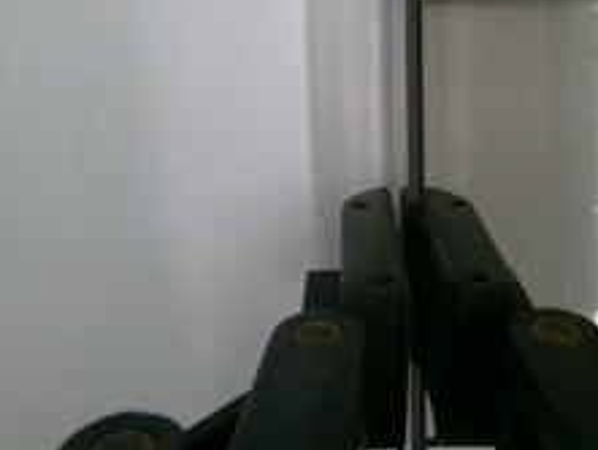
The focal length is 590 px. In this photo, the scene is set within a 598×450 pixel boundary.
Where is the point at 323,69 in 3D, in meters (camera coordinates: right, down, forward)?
(0.005, -0.030, 0.111)

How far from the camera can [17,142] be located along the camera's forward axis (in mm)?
115

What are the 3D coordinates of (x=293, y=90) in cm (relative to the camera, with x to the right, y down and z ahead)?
(-0.1, -2.6, 11.2)

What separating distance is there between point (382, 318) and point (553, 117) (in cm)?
6.5

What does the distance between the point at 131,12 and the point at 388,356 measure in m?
0.078

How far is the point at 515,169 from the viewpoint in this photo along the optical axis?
0.375ft

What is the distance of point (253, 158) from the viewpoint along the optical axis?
11.5cm

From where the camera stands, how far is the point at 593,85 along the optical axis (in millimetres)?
110

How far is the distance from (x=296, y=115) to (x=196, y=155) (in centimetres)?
2.1

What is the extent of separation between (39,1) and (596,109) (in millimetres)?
108

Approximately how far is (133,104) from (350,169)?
0.042 meters

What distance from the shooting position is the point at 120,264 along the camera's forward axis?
4.72 inches

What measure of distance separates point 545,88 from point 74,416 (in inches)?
4.58

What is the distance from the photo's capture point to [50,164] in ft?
0.379

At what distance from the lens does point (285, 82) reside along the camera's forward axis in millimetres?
111

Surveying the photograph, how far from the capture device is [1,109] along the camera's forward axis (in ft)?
0.372

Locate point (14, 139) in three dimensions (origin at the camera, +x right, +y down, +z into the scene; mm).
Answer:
(-53, -16, 115)

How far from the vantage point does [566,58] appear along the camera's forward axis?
0.109 metres
